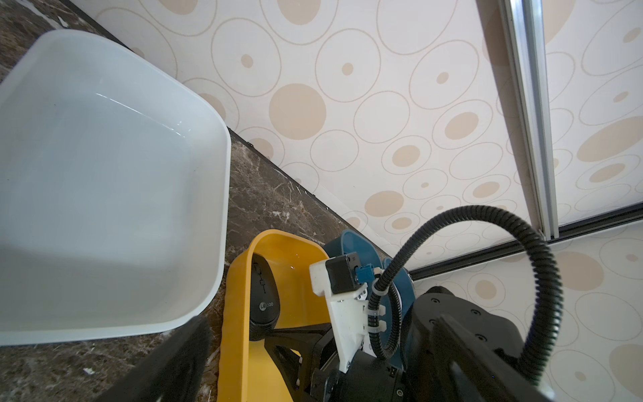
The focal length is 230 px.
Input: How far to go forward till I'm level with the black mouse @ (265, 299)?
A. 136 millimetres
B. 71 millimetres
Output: A.
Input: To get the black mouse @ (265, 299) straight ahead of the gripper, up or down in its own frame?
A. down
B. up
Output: A.
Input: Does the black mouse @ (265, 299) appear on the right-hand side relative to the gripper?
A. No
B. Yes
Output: A.
